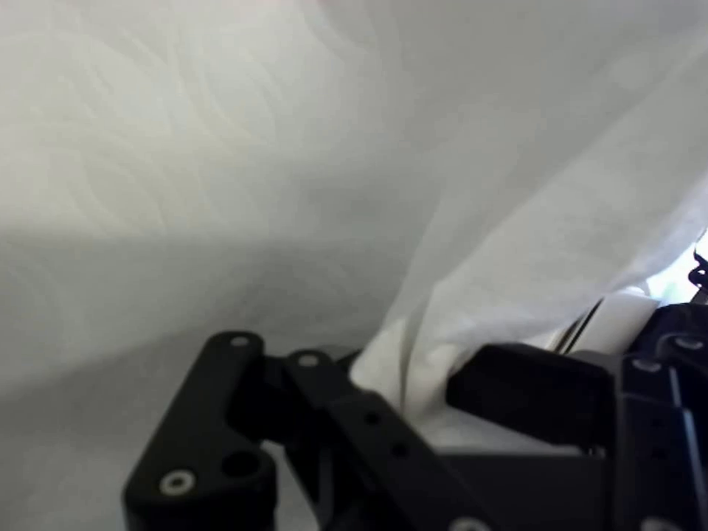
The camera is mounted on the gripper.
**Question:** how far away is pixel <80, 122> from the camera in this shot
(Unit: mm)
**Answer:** Roughly 150 mm

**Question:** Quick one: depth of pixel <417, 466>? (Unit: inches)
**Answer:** Roughly 3.2 in

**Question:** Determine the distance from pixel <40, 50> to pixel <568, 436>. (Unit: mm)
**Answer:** Roughly 166 mm

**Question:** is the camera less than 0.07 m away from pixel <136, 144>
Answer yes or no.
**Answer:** No

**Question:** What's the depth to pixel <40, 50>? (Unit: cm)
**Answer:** Roughly 13.6 cm

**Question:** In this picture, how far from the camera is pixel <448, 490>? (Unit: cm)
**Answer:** Roughly 7.7 cm

